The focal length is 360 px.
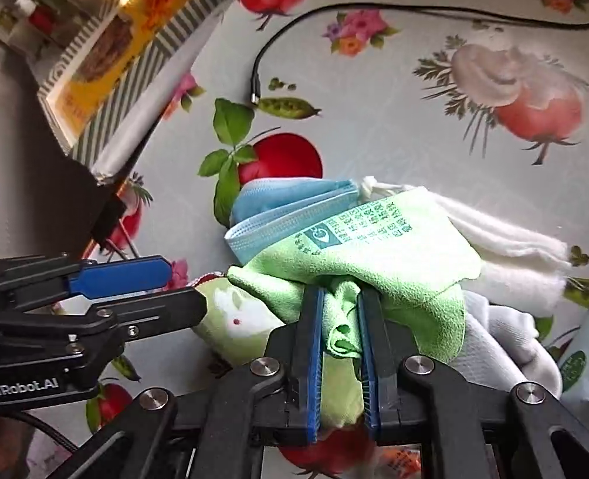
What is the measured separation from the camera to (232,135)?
27.4cm

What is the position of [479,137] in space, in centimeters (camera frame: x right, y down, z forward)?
(11.6, -6.3, 19.9)

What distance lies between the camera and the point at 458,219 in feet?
0.565

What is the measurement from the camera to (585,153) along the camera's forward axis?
0.168 m

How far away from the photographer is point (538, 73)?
0.617 feet

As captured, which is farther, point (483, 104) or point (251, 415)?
point (483, 104)

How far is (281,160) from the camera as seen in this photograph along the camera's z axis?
0.824ft

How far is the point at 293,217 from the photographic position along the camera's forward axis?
0.206 meters

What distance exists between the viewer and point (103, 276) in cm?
18.4

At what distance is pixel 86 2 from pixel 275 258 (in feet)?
1.881

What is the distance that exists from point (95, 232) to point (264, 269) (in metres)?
0.262

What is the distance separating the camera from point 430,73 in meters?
0.220

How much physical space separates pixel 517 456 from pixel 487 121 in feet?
0.668

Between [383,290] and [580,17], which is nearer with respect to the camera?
[383,290]

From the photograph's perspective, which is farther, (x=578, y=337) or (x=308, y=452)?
(x=308, y=452)

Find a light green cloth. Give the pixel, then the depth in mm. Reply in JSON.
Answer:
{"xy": [395, 249], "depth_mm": 126}

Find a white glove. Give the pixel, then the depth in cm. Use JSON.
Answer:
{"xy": [506, 343], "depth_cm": 13.3}

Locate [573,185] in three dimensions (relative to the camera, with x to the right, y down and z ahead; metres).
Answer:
(0.168, -0.029, 0.169)

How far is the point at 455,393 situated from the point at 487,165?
0.168 metres
